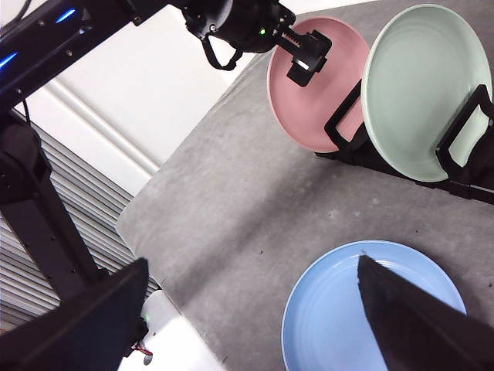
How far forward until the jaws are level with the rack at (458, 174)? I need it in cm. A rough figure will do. Around 28 centimetres
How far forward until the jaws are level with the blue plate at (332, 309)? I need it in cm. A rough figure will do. Around 24 centimetres
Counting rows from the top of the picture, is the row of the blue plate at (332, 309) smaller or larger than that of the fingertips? Larger
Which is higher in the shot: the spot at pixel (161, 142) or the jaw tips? The spot at pixel (161, 142)
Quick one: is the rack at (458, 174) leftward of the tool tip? No
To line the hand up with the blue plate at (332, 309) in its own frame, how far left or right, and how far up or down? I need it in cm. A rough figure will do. Right: 10 centimetres / down: 22 centimetres
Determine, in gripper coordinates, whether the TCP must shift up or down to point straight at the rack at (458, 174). Down
